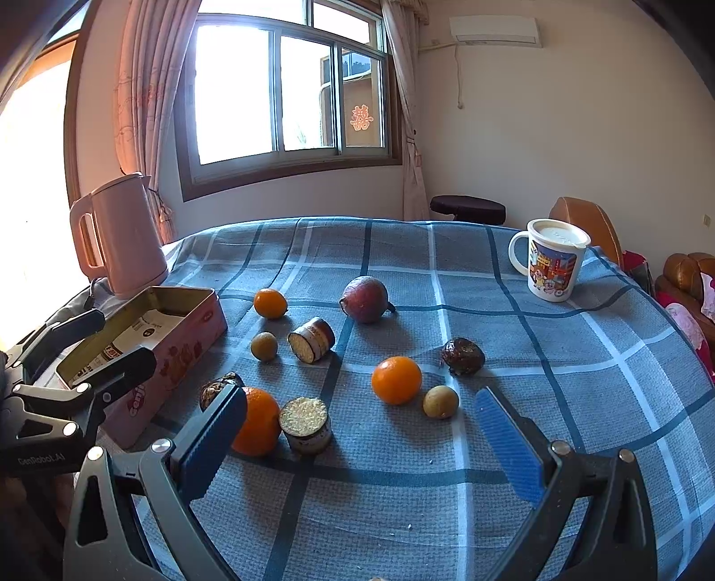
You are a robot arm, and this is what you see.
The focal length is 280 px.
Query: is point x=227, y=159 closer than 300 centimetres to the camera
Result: yep
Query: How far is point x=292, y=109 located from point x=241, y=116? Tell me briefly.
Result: About 36.6 centimetres apart.
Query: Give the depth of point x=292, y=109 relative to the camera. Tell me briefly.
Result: Roughly 135.2 centimetres from the viewpoint.
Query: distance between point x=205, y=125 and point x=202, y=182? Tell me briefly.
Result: Roughly 32.9 centimetres.
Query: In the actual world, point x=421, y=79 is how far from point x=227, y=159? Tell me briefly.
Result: Roughly 205.0 centimetres in a straight line.
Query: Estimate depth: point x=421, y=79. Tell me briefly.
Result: Depth: 189.5 centimetres.
